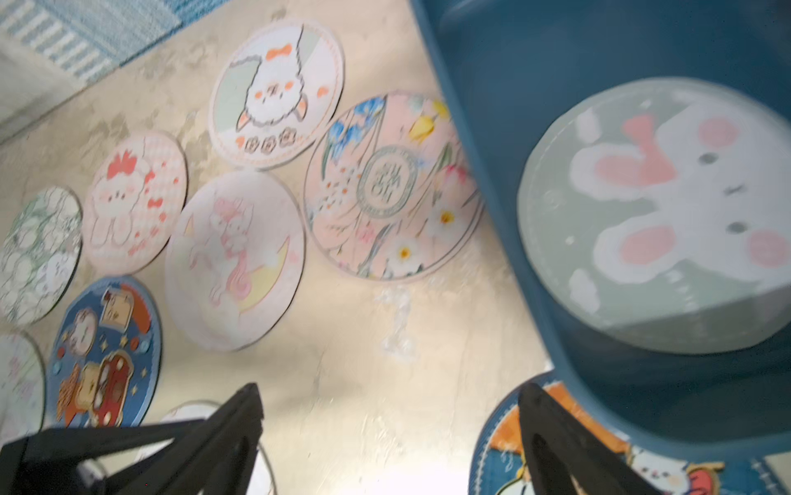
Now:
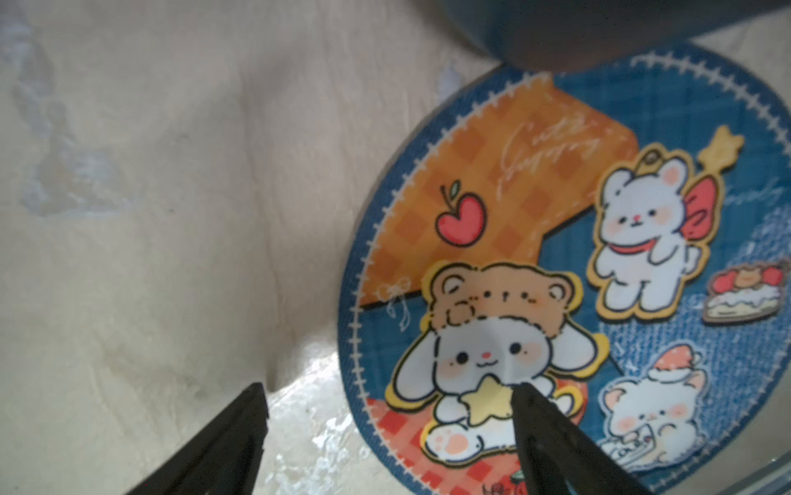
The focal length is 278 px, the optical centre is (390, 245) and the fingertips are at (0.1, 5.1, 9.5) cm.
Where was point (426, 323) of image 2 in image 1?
[520, 473]
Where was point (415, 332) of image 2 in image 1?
[513, 475]
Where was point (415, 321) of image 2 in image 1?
[514, 469]
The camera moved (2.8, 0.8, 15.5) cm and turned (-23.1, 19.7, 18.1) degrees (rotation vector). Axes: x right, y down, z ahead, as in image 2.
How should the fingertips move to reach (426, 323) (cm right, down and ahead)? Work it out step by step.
In image 1: (520, 473)
Lens distortion: small, but non-square pixels can throw off triangulation
Depth ~ 9.9 cm
Right of the camera ~ 1.3 cm
Down from the camera ~ 2.6 cm
From the fingertips = (right, down, depth) - fingertips = (1.3, 2.6, 9.9) - (0.1, 5.1, 9.5) = (1.2, -2.5, 0.4) cm
Between the fingers? no
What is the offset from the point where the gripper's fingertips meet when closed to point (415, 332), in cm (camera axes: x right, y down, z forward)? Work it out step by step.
In image 1: (513, 475)
Lens distortion: small, but non-square pixels can throw off triangulation
Depth ~ 9.9 cm
Right of the camera ~ 0.9 cm
Down from the camera ~ 2.9 cm
From the fingertips = (right, down, depth) - fingertips = (0.9, 2.9, 9.9) - (0.1, 5.1, 9.5) = (0.8, -2.2, 0.4) cm
Between the fingers? maybe
